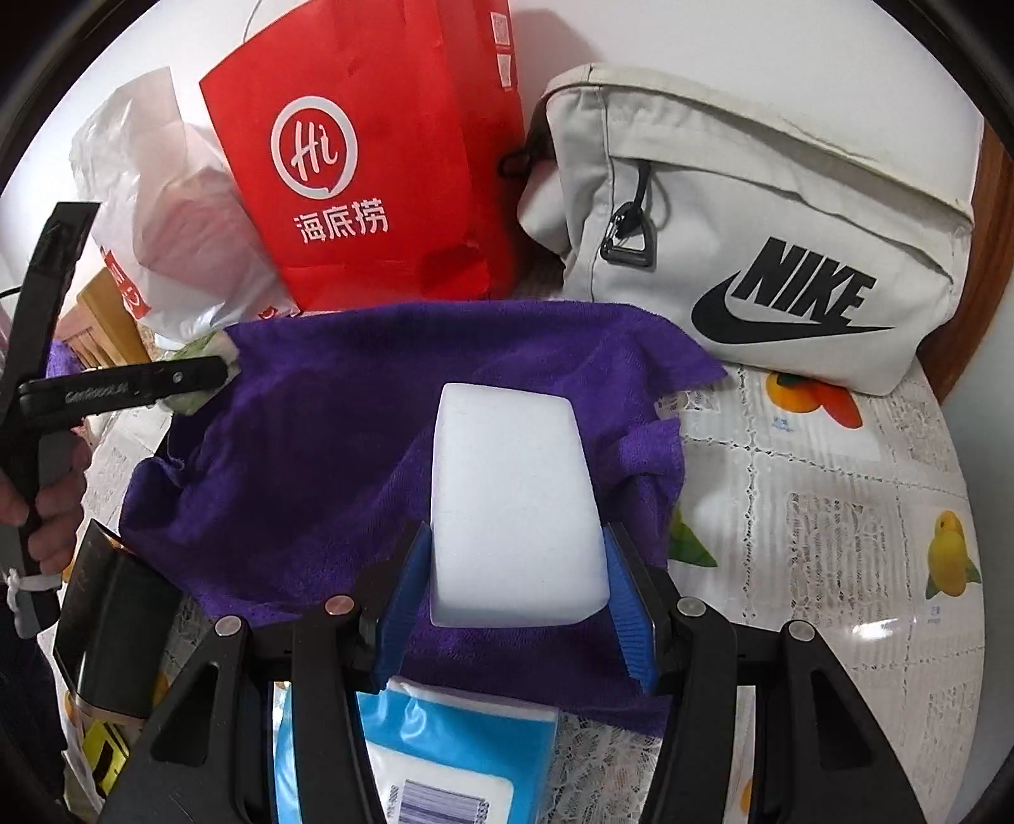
The white sponge block near (519, 553) is the destination. Which way should the grey Nike pouch near (681, 201) be pushed: left or right?

left

For reaching the white sponge block near (519, 553), does the grey Nike pouch near (681, 201) go up or down in the picture?

down

Is the white sponge block near (519, 553) narrow enough to fit between gripper fingers that open to 9 centimetres? (Y/N)

Y.

